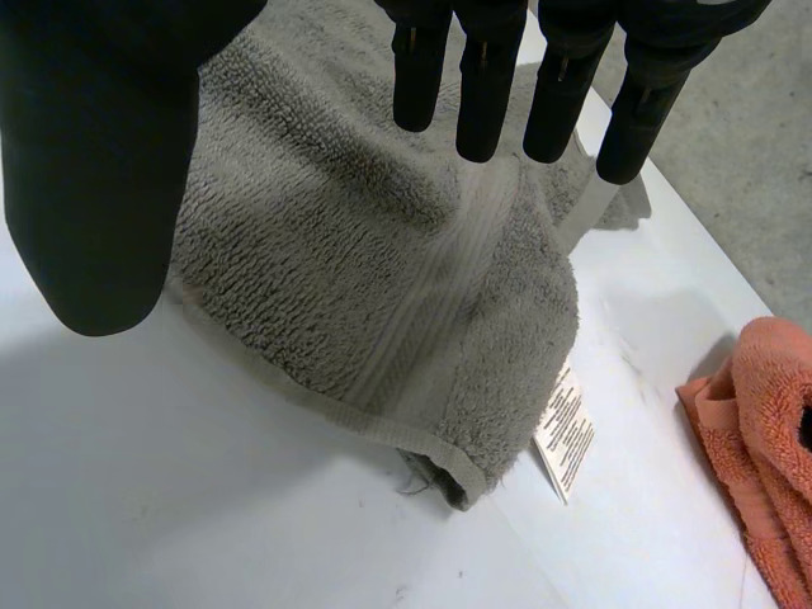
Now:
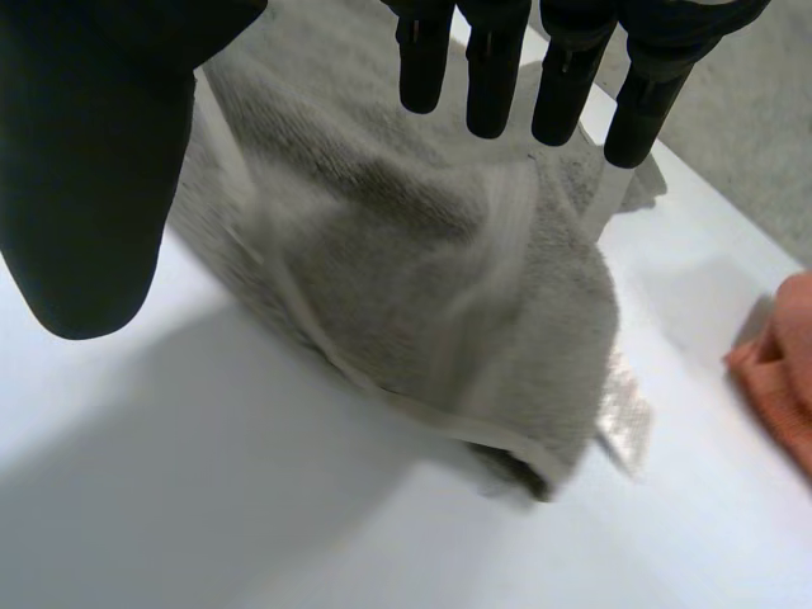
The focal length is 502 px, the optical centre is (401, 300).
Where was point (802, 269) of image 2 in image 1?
[769, 314]
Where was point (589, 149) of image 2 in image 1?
[578, 158]
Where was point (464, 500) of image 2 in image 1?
[379, 496]
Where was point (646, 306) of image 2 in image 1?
[608, 326]
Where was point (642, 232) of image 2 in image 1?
[619, 252]
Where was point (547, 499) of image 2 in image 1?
[463, 508]
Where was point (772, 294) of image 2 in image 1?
[735, 334]
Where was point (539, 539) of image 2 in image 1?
[451, 547]
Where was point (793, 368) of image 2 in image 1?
[741, 409]
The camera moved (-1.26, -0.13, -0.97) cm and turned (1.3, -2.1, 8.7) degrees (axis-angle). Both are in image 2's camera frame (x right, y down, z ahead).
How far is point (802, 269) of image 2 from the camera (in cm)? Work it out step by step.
In image 1: (769, 314)
Lens distortion: small
With the camera's turn undone = (769, 314) rotated by (-1.3, 2.1, -8.7) degrees = (797, 267)
Disparity in x = 797 - 802 = -5 px, too small to triangulate
Depth ≈ 54.3 cm
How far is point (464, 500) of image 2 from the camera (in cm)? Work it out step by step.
In image 1: (379, 496)
Lens distortion: small
With the camera's turn undone = (379, 496) rotated by (-1.3, 2.1, -8.7) degrees = (428, 509)
Disparity in x = 428 - 464 = -36 px
Pixels from centre = 428 - 401 = 27 px
Depth = (focal length × move right - pixels from centre × move ahead) / disparity = (502 × (-1.26) - 27 × (-0.97)) / (-36) = (-632.52 - (-26.19)) / (-36) = -606.33 / (-36) = 16.8 cm
